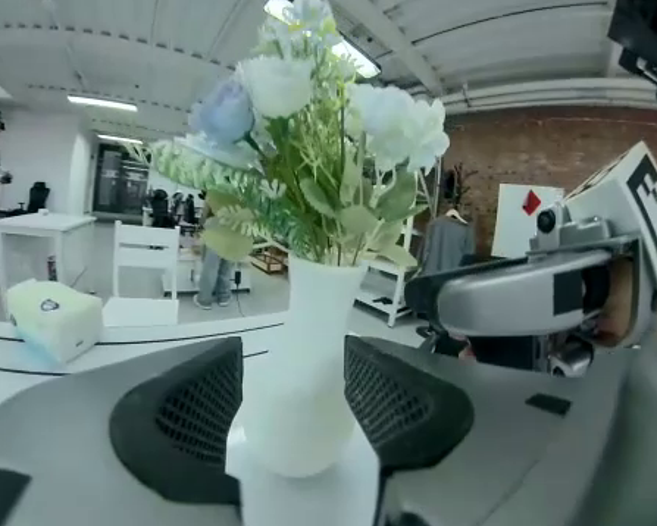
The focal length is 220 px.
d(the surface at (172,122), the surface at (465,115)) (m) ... 5.10
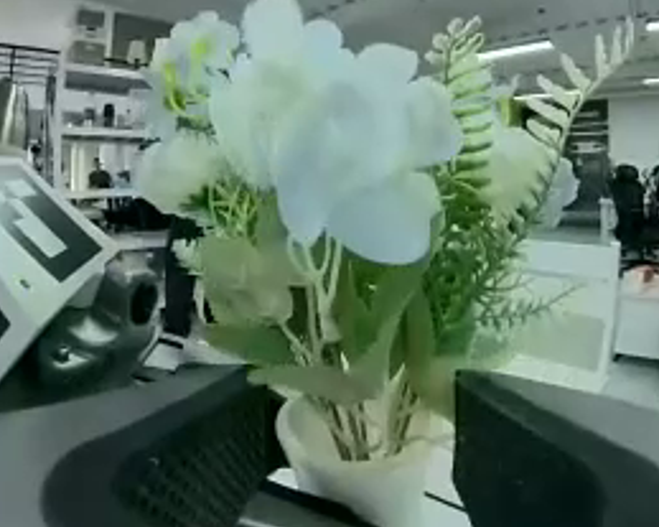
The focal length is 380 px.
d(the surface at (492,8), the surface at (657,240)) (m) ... 3.03
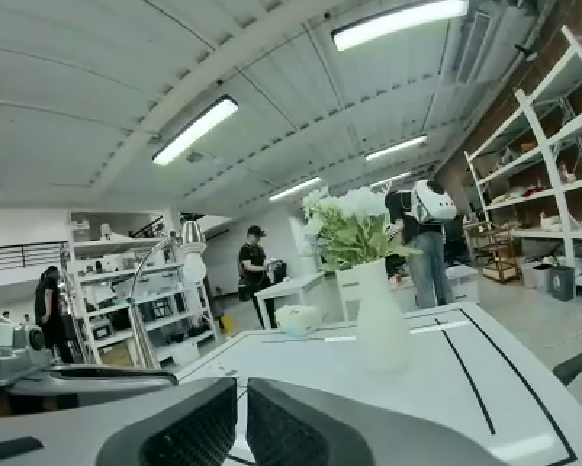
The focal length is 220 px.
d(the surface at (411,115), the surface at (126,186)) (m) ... 4.98
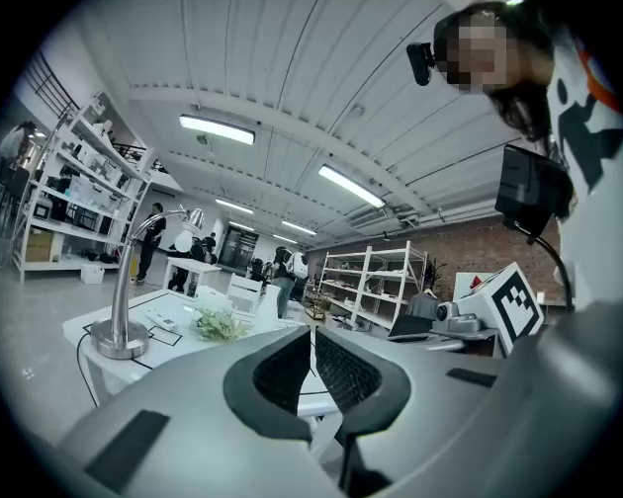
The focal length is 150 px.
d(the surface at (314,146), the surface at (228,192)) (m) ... 3.42
